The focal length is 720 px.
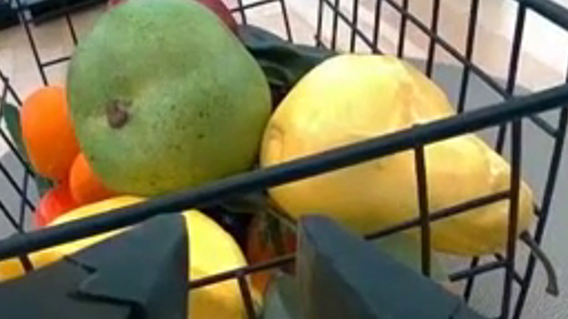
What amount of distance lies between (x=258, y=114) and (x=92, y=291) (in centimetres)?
20.2

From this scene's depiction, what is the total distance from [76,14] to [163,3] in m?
0.447

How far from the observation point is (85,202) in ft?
0.958

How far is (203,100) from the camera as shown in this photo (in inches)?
9.99

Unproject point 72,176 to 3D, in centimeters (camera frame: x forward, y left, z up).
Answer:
(29.6, 9.0, -0.7)

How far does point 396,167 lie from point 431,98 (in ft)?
0.115

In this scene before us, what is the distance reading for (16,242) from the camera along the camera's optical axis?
16.8cm

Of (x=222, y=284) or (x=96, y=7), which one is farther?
(x=96, y=7)

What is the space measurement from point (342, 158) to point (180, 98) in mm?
83

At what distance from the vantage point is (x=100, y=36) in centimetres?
26.3

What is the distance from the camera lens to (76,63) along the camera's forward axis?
0.266 m

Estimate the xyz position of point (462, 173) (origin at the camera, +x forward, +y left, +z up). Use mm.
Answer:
(241, -56, -4)

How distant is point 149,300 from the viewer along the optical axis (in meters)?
0.075

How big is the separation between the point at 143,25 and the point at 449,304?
7.81 inches

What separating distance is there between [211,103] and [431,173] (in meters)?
0.078

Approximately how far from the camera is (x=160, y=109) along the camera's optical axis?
0.250 metres

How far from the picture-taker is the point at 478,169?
242 mm

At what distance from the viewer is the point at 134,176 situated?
0.256m

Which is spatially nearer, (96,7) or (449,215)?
(449,215)

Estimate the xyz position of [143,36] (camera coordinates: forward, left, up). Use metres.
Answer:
(0.254, 0.051, 0.044)
